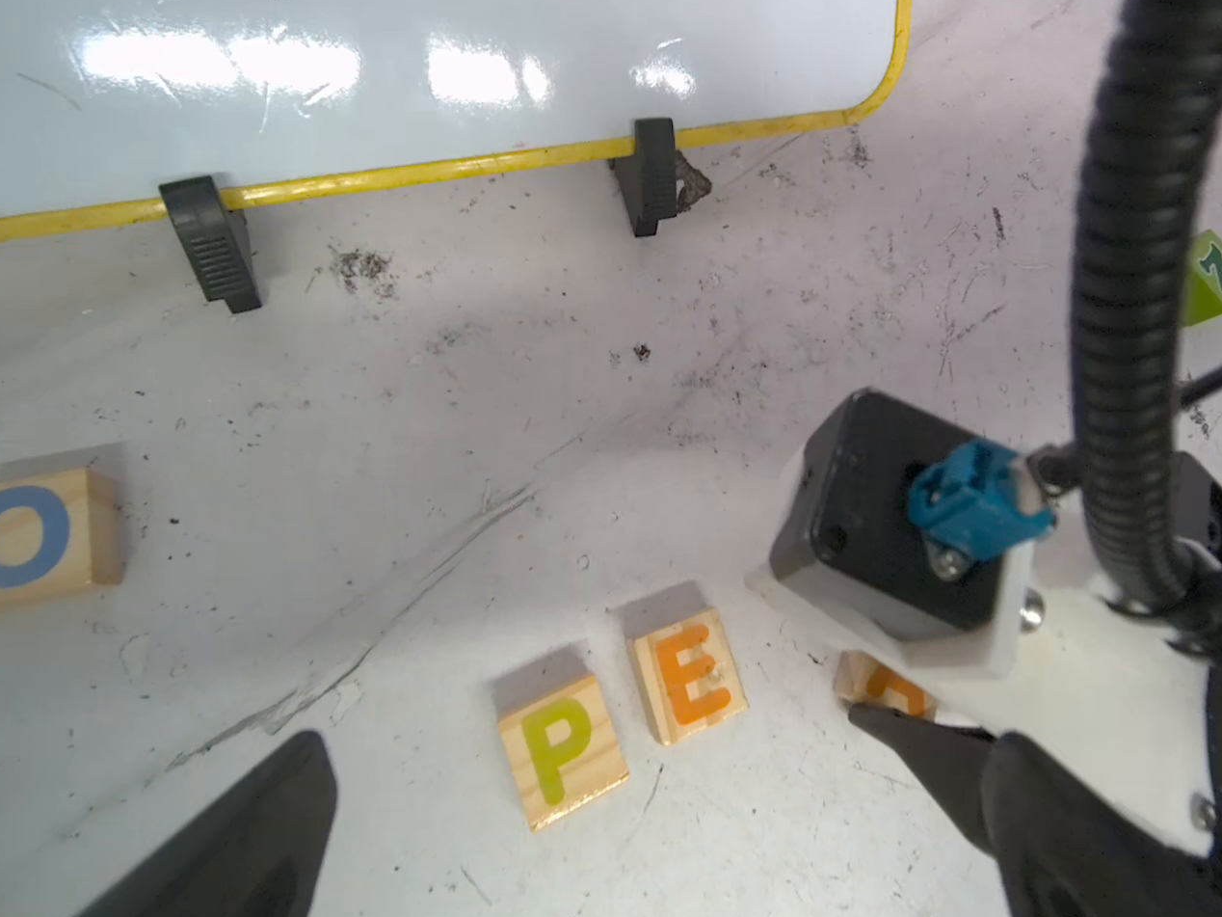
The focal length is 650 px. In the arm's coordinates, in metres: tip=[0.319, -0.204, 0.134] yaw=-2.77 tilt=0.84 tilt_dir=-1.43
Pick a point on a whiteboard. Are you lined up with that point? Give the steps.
Whiteboard: at (57, 22)
Where the gripper would land, going straight down: (581, 713)
Error right in the image ≈ -0.147 m
Error up in the image ≈ 0.158 m
Image right, in the arm's axes = (cos(yaw), sin(yaw)) = (cos(-2.77), sin(-2.77)) = (-0.932, -0.363)
Image up, in the arm's axes = (-sin(yaw), cos(yaw)) = (0.363, -0.932)
Move = error right * image right + error up * image up = -0.147 * (-0.932, -0.363) + 0.158 * (0.363, -0.932) = (0.194, -0.094) m
New position = tip + move = (0.319, -0.204) + (0.194, -0.094) = (0.513, -0.298) m
Distance to move = sqrt(0.194^2 + (-0.094)^2) = 0.216 m
Lined up (within 0.02 m)? 0.216 >= 0.02, so no
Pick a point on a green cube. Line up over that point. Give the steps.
Green cube: at (1219, 276)
Where the gripper would land, going straight down: (581, 713)
Error right in the image ≈ 0.285 m
Error up in the image ≈ 0.167 m
Image right, in the arm's axes = (cos(yaw), sin(yaw)) = (cos(-2.77), sin(-2.77)) = (-0.932, -0.363)
Image up, in the arm's axes = (-sin(yaw), cos(yaw)) = (0.363, -0.932)
Move = error right * image right + error up * image up = 0.285 * (-0.932, -0.363) + 0.167 * (0.363, -0.932) = (-0.205, -0.259) m
New position = tip + move = (0.319, -0.204) + (-0.205, -0.259) = (0.114, -0.463) m
Distance to move = sqrt((-0.205)^2 + (-0.259)^2) = 0.330 m
Already lined up (within 0.02 m)? 0.330 >= 0.02, so no
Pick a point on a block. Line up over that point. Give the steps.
Block: at (31, 533)
Where the gripper would land, going straight down: (581, 713)
Error right in the image ≈ -0.144 m
Error up in the image ≈ 0.042 m
Image right, in the arm's axes = (cos(yaw), sin(yaw)) = (cos(-2.77), sin(-2.77)) = (-0.932, -0.363)
Image up, in the arm's axes = (-sin(yaw), cos(yaw)) = (0.363, -0.932)
Move = error right * image right + error up * image up = -0.144 * (-0.932, -0.363) + 0.042 * (0.363, -0.932) = (0.149, 0.013) m
New position = tip + move = (0.319, -0.204) + (0.149, 0.013) = (0.468, -0.191) m
Distance to move = sqrt(0.149^2 + 0.013^2) = 0.150 m
Already lined up (within 0.02 m)? 0.150 >= 0.02, so no
